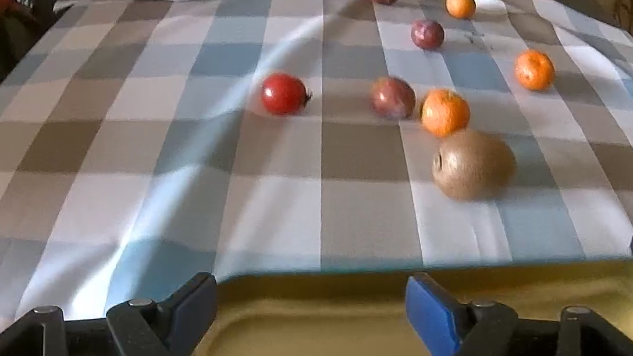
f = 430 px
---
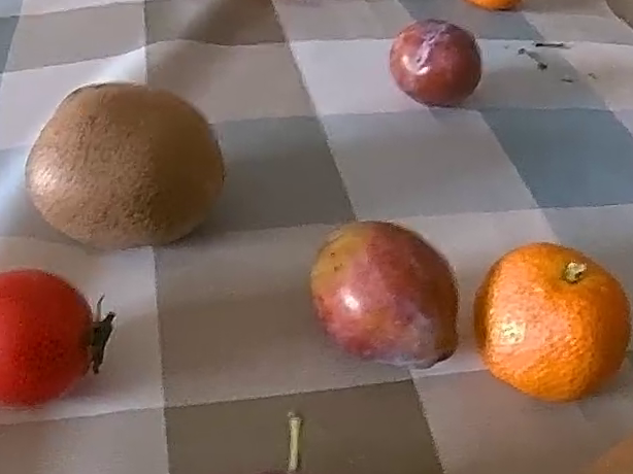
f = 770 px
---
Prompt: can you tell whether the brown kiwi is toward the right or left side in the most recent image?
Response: left

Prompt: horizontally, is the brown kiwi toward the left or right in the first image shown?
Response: right

